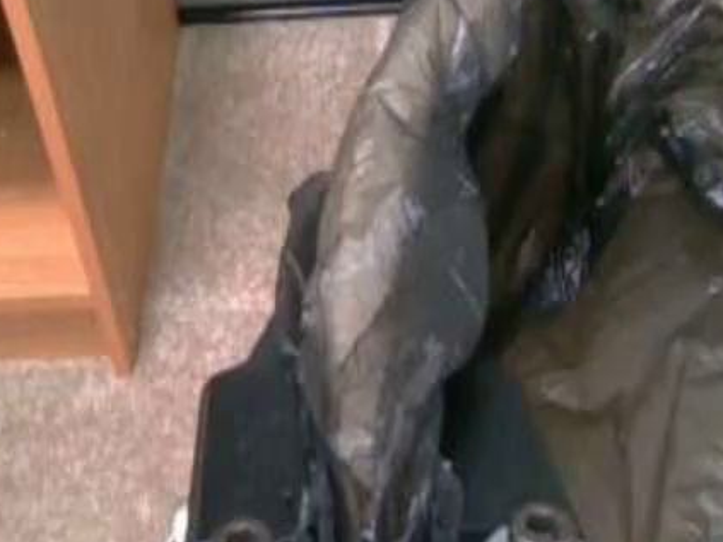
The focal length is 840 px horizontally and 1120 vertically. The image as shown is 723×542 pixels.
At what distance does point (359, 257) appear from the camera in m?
0.119

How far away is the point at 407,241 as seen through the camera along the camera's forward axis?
0.396ft

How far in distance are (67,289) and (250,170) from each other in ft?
0.663

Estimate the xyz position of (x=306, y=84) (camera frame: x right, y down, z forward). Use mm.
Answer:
(-53, -127, 776)

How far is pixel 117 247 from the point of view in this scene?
1.920 feet

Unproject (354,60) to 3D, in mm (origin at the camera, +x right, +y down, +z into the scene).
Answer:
(-9, -146, 791)

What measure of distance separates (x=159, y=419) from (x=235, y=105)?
260mm

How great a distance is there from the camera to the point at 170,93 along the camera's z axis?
76.8cm

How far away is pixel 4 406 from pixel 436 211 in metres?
0.557

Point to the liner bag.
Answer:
[652, 264]

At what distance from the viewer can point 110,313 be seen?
575 mm

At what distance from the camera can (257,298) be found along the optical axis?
653mm

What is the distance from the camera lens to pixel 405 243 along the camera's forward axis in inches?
4.75

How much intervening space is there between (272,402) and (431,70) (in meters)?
0.047

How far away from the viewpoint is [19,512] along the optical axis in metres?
0.556
